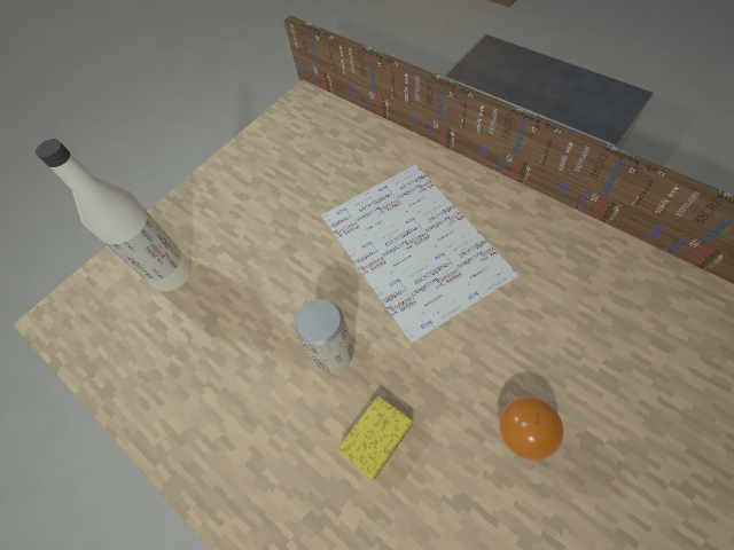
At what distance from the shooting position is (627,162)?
0.64 m

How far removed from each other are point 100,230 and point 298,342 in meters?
0.32

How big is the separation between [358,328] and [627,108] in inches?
51.98

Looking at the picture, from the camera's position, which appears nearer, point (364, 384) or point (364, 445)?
point (364, 445)

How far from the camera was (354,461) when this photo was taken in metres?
0.58

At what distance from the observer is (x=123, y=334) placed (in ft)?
2.41

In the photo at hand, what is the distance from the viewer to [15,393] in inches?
55.45

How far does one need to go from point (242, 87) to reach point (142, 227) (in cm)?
162.9

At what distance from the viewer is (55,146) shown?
524 mm

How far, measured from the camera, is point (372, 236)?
0.78m

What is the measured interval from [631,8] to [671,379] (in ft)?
7.05

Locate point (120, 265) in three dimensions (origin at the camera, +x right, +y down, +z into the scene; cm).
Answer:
(-44.8, -1.8, 80.4)

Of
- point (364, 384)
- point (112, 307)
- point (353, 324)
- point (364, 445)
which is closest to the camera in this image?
point (364, 445)

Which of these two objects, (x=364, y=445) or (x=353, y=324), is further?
(x=353, y=324)

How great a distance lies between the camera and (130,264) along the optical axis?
68.9 centimetres

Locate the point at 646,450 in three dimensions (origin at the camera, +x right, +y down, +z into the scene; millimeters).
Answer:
(364, 229, 575)

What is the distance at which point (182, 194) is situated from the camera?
87.4 cm

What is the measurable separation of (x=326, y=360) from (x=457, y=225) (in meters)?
0.34

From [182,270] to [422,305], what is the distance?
411mm

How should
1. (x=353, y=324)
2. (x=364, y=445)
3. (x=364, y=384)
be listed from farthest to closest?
(x=353, y=324)
(x=364, y=384)
(x=364, y=445)

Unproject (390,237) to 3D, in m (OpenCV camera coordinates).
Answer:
(0.041, -0.065, 0.776)

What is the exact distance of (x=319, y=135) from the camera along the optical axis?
91.6 cm
